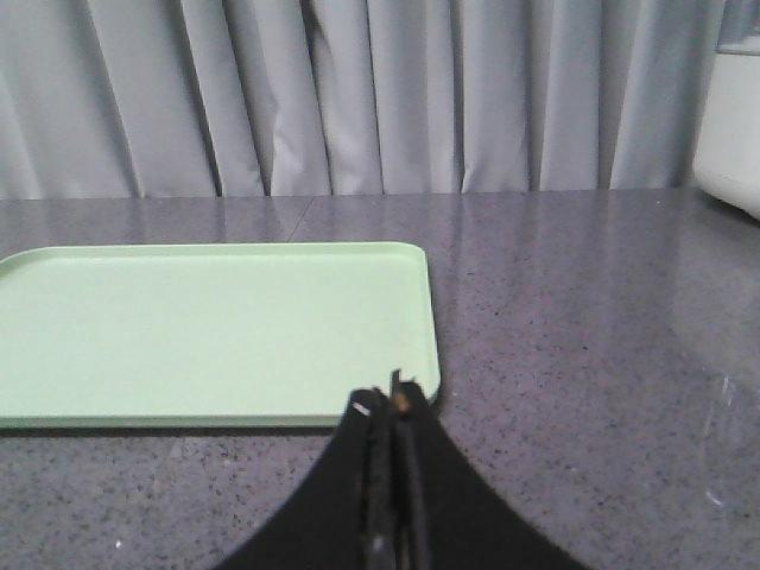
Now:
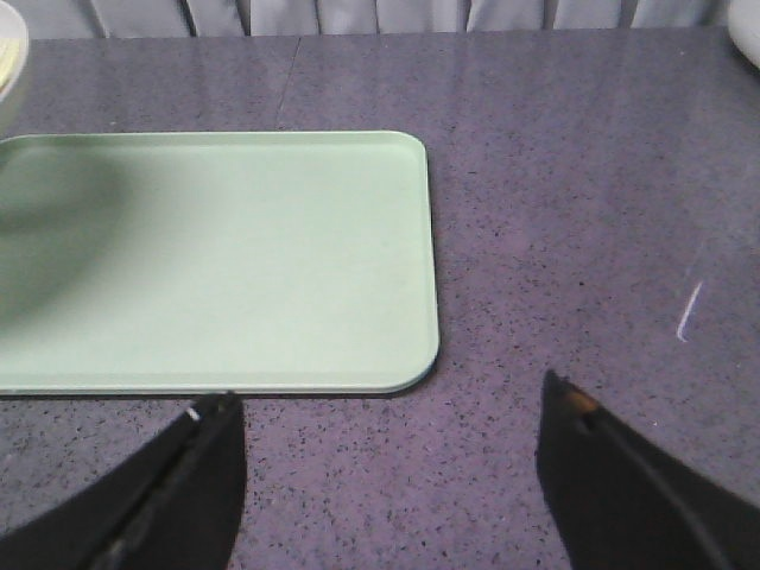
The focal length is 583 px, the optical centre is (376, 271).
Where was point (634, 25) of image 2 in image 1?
[612, 187]
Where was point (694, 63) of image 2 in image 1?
[670, 208]
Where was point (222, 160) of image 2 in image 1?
[234, 266]
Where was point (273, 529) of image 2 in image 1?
hidden
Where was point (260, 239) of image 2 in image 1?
[263, 316]
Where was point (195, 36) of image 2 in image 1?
[220, 196]
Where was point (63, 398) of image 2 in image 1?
[39, 436]
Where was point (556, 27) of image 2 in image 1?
[542, 189]
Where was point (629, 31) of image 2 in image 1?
[610, 191]
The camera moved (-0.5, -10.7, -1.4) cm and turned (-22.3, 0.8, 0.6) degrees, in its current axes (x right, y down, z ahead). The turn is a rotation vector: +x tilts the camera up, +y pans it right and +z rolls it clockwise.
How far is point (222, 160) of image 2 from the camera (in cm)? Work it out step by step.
In image 1: (234, 266)
Lens distortion: small
With the camera's turn undone = (234, 266) rotated by (22.3, -0.8, -0.6) degrees = (212, 27)
Parallax in y = 27 - 160 = -133 px
Pixels from centre = 27 - 271 = -244 px
Depth = (focal length * move down - pixels from centre * move ahead) / parallax = (583 * (-10.7) - (-244) * (-1.4)) / (-133) = (-6238.1 - 341.6) / (-133) = -6579.7 / (-133) = 49.5 cm
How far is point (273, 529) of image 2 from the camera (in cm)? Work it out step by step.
In image 1: hidden, so can't triangulate
Estimated depth ~ 27.5 cm
